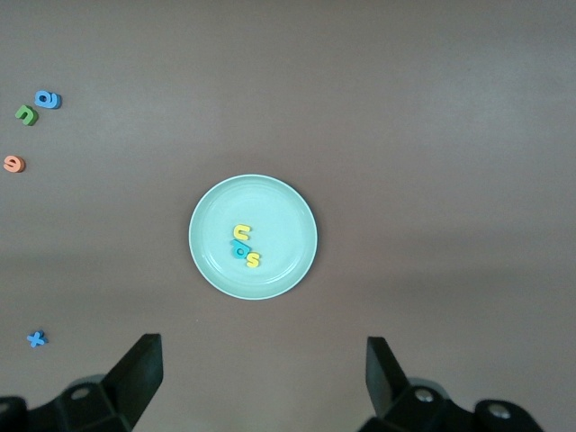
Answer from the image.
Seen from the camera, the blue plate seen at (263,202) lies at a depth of 54.8 centimeters.
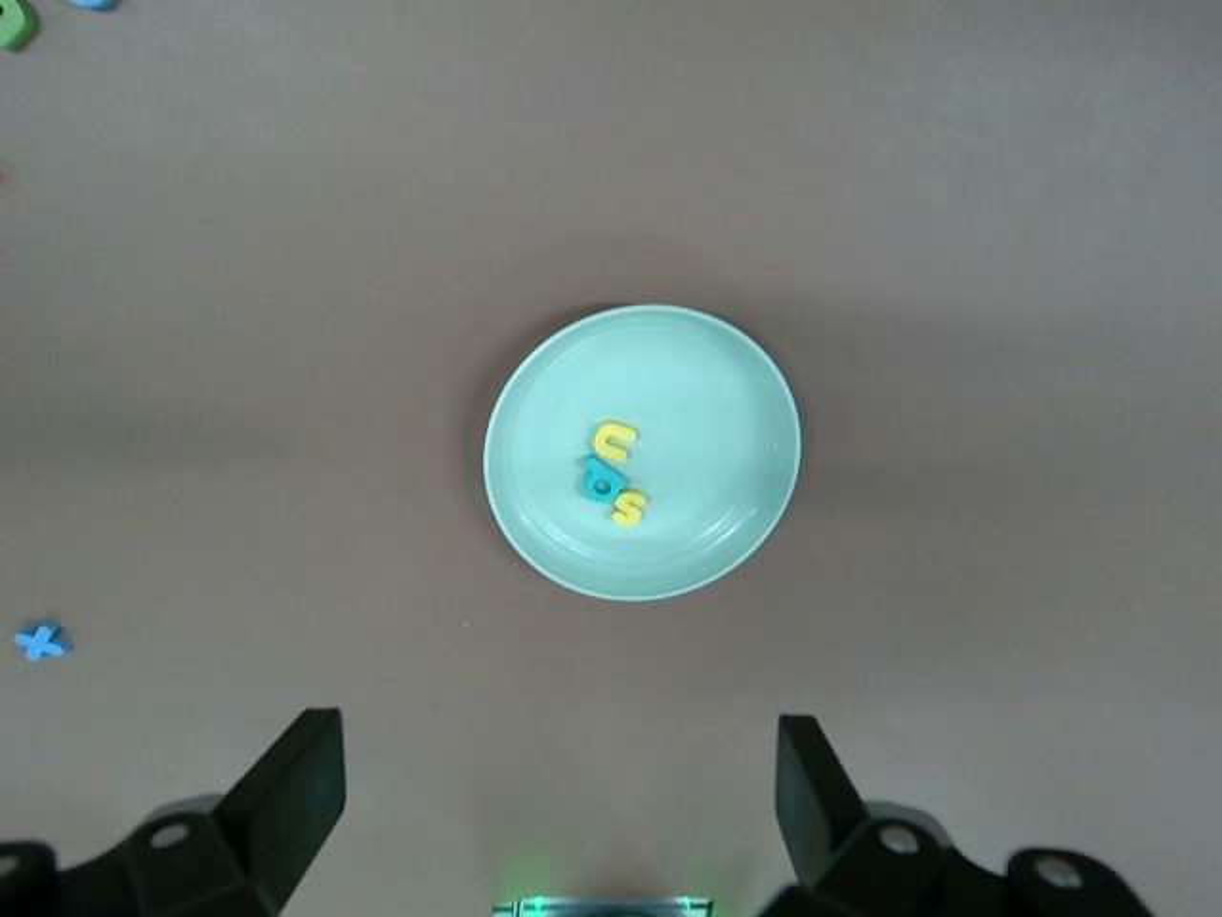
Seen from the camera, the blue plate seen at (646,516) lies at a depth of 49.7 centimeters.
